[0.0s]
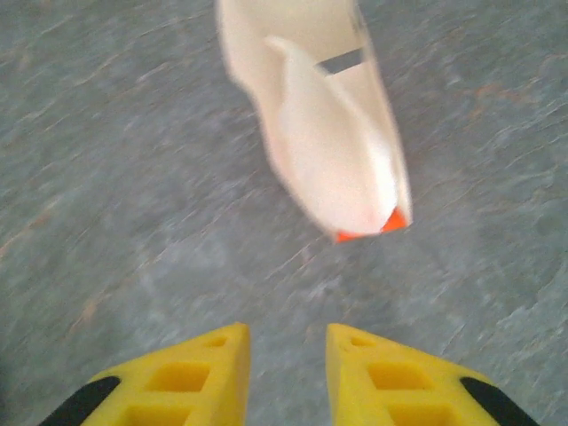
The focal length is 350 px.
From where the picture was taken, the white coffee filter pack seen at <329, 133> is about 16.7 centimeters away.
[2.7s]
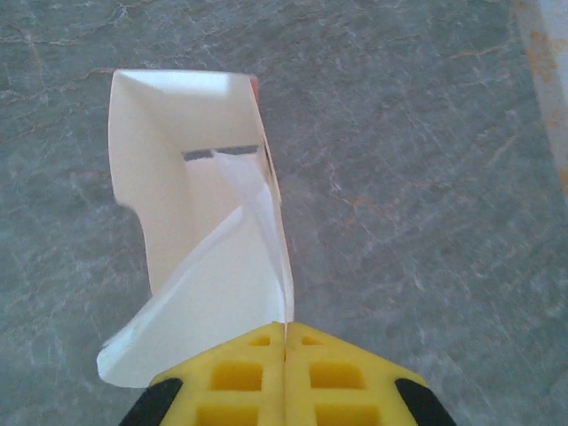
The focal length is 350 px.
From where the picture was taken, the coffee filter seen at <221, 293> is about 24.3 centimeters away.
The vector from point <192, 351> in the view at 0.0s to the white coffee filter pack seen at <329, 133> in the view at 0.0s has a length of 12.1 centimeters.
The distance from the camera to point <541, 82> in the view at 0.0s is 24.3 centimeters.
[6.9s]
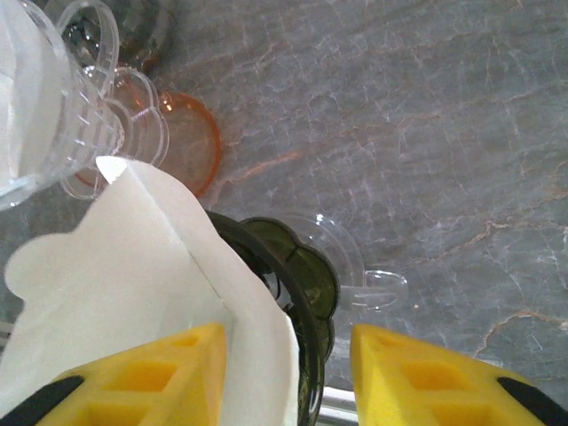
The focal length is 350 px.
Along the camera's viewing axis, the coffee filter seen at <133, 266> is 10.7 centimeters out.
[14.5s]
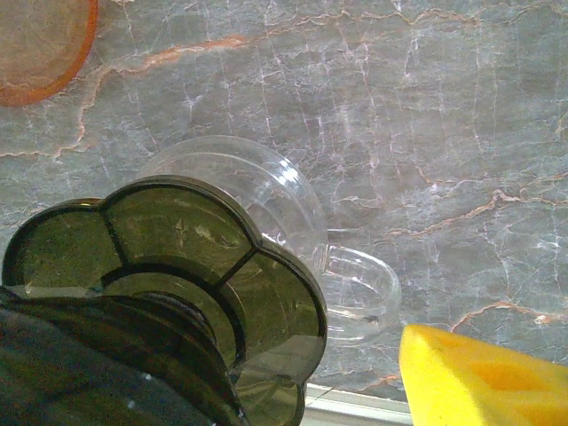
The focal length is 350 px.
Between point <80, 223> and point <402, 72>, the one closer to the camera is point <80, 223>.
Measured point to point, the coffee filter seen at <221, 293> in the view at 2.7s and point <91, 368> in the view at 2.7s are 9.5 centimeters apart.
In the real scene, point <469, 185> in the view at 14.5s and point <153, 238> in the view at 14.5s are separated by 16.3 centimeters, point to point.
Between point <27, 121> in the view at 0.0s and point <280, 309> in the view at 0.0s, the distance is 30.7 centimeters.
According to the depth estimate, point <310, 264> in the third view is 18.3 centimeters from the camera.
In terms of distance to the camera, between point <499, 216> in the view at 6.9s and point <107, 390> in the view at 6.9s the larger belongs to point <499, 216> in the view at 6.9s.
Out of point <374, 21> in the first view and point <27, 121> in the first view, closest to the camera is point <374, 21> in the first view.
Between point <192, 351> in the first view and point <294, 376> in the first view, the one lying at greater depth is point <294, 376> in the first view.
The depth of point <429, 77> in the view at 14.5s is 17.2 centimeters.
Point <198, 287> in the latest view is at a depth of 9.7 centimeters.
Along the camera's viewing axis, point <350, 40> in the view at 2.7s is 29.9 centimeters out.
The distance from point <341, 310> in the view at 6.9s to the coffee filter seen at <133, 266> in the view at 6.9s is 20.7 centimeters.
